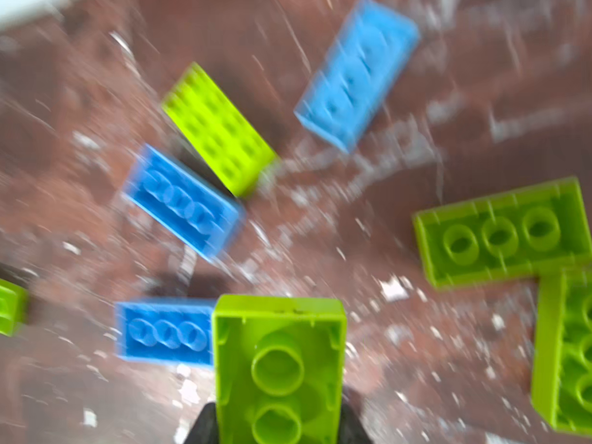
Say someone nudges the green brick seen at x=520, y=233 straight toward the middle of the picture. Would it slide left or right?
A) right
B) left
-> B
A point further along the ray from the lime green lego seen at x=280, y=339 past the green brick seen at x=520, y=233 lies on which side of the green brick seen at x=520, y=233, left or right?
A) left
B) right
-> B
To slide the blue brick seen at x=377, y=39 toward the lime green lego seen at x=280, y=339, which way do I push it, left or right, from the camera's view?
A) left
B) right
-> A
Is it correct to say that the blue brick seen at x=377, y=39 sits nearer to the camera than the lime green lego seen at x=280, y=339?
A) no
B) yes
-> A
